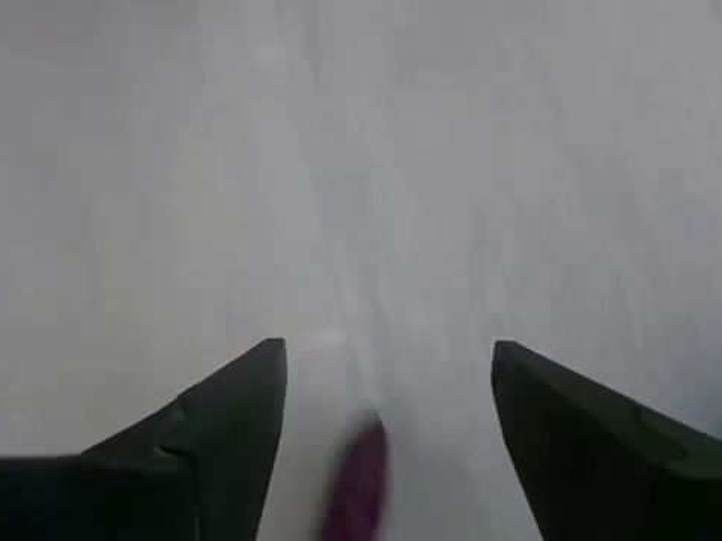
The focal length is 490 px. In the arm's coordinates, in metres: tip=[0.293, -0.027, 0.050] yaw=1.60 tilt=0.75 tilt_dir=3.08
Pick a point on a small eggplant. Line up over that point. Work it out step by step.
Small eggplant: at (358, 475)
Going straight down, the gripper lands at: (365, 391)
Gap right in the picture ≈ -0.003 m
Gap up in the picture ≈ -0.026 m
Picture right, in the arm's axes = (cos(yaw), sin(yaw)) = (cos(1.60), sin(1.60)) = (-0.029, 1.000)
Picture up, in the arm's axes = (-sin(yaw), cos(yaw)) = (-1.000, -0.029)
Move = gap right * picture right + gap up * picture up = -0.003 * (-0.029, 1.000) + (-0.026) * (-1.000, -0.029) = (0.026, -0.002) m
New position = tip + move = (0.293, -0.027) + (0.026, -0.002) = (0.319, -0.029) m
Distance to move = sqrt(0.026^2 + (-0.002)^2) = 0.026 m
Already lined up (within 0.02 m)? 0.026 >= 0.02, so no
